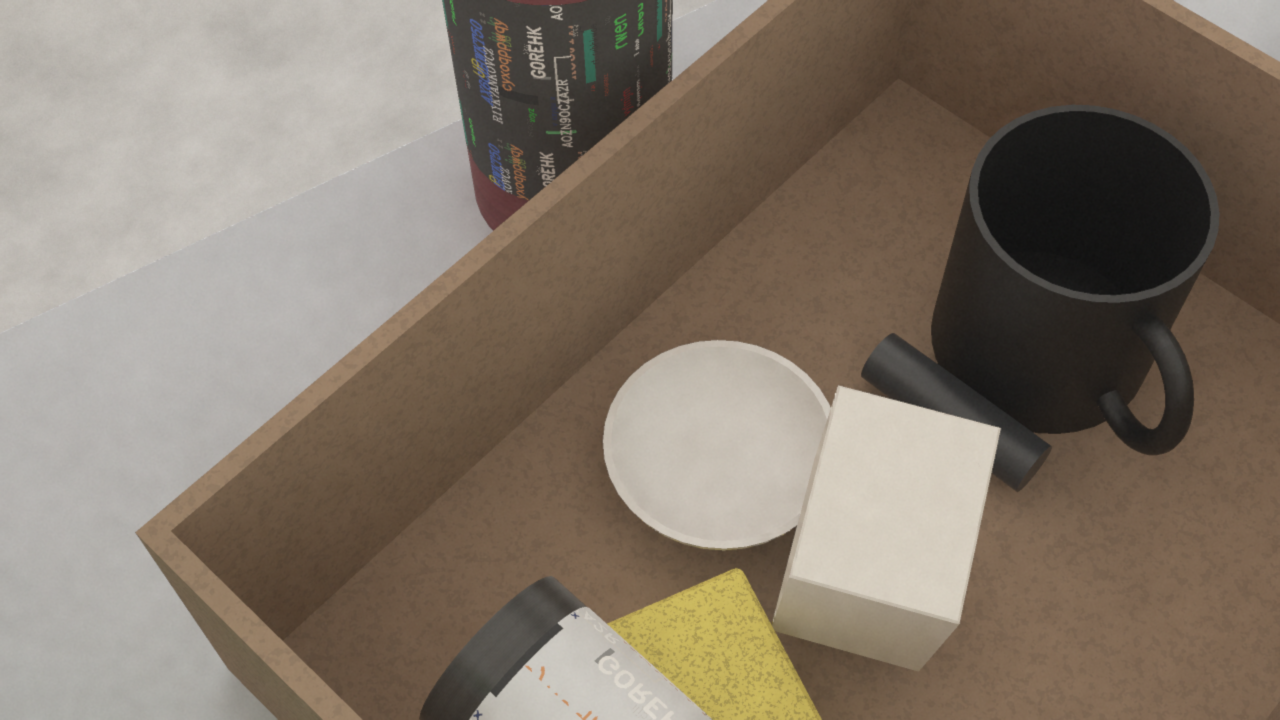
The mug at (1084, 235) appears at a camera distance of 26 inches.
The Euclidean distance from the box at (887, 529) to the cylinder at (954, 397) measures 5 inches.
The estimated depth of the bowl at (715, 443) from the camera is 24 inches.
The range from the camera to the box at (887, 529) is 20 inches.
